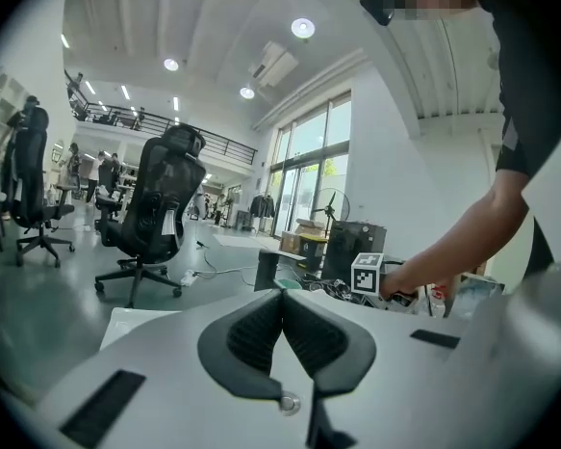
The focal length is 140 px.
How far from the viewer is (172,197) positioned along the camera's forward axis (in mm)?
816

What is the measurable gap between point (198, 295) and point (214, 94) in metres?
8.133

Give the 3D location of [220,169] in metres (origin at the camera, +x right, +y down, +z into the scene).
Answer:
(-2.823, -2.604, 6.355)

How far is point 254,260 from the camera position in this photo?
242.1 centimetres

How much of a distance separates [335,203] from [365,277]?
3009mm

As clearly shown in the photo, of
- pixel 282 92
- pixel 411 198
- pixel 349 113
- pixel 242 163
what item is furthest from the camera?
pixel 242 163

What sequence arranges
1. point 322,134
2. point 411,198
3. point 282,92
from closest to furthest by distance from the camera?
1. point 411,198
2. point 322,134
3. point 282,92

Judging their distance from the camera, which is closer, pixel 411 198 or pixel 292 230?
pixel 411 198

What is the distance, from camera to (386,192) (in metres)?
2.119

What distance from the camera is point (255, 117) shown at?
651.5cm

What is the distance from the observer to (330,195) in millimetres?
3478

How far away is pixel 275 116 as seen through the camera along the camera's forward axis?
5494mm

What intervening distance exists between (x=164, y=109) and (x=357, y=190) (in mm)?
8288

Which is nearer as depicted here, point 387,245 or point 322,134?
point 387,245

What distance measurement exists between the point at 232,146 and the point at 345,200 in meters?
6.120

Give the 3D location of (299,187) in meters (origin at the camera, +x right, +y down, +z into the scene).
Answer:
(0.618, -1.193, 4.574)

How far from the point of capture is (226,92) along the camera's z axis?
5.112m

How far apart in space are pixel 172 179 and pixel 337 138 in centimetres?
409.7

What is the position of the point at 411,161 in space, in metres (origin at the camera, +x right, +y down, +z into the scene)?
(2.121, -1.008, 1.770)

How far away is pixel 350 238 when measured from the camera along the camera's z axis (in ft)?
5.696

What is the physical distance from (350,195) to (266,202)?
10.567ft

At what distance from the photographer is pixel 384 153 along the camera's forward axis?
84.43 inches

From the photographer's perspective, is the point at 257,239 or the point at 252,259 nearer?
the point at 252,259
